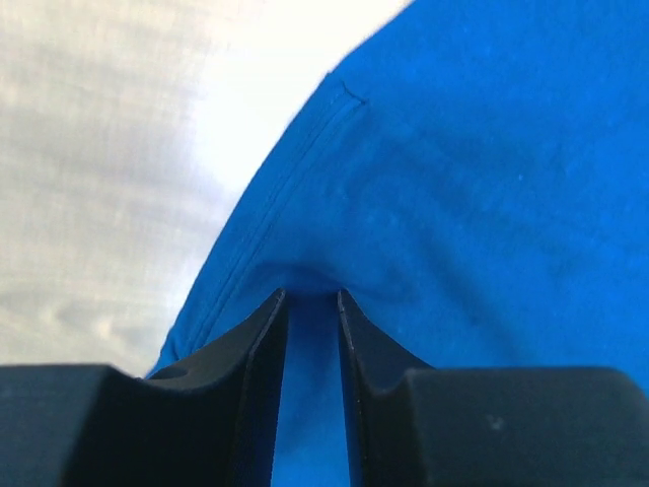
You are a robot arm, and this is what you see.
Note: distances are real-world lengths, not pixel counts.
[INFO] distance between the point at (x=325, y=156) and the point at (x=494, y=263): 7.5 cm
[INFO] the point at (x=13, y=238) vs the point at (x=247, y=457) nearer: the point at (x=247, y=457)
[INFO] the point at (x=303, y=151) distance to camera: 14.2 cm
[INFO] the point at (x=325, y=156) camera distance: 14.3 cm
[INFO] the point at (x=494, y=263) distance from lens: 15.0 cm
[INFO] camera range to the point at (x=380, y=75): 13.7 cm
